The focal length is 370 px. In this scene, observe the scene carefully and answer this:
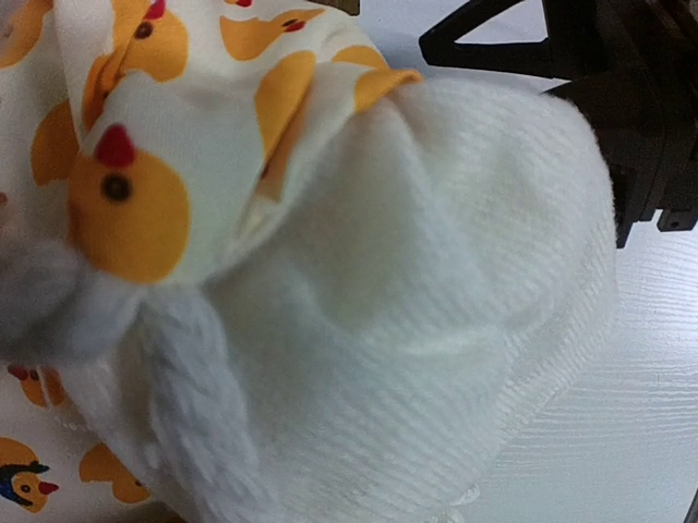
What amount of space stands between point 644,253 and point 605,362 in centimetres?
7.3

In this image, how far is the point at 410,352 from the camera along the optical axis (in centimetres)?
5.7

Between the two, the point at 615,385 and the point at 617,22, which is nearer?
the point at 617,22

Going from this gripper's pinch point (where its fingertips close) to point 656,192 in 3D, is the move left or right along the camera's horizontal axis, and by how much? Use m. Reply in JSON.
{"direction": "right", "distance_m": 0.089}

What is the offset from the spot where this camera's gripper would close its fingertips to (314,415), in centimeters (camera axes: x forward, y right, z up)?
(-3.9, -0.3, 2.8)

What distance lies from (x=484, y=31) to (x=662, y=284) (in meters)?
0.199

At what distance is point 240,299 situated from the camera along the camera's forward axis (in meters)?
0.060

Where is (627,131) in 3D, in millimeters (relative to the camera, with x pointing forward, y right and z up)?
(62, 64, 27)

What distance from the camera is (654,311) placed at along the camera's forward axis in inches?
6.92

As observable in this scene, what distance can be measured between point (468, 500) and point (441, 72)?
0.235 metres

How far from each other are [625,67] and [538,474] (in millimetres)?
207

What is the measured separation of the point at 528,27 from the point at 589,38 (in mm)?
101

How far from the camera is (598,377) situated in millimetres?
173

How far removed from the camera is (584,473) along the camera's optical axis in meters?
0.168

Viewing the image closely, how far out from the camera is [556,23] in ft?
0.375

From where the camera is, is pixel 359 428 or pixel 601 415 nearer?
pixel 359 428

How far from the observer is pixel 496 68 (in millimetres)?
148

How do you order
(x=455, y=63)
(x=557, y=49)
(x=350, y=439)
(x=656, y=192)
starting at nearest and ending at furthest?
(x=350, y=439) < (x=656, y=192) < (x=557, y=49) < (x=455, y=63)

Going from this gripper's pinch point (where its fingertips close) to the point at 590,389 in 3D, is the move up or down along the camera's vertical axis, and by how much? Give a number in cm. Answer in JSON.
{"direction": "down", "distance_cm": 2.5}

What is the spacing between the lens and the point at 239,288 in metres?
0.060

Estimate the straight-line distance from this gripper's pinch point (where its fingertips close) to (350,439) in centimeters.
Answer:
4.6

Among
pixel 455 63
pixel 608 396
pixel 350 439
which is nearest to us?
pixel 350 439

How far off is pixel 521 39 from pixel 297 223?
221 mm

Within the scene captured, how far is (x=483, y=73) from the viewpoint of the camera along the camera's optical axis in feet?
0.610

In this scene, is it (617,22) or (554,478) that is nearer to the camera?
(617,22)

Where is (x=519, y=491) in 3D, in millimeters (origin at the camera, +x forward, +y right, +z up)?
(167, 105, -137)

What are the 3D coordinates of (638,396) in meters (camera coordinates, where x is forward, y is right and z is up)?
(0.171, 0.191, -0.089)
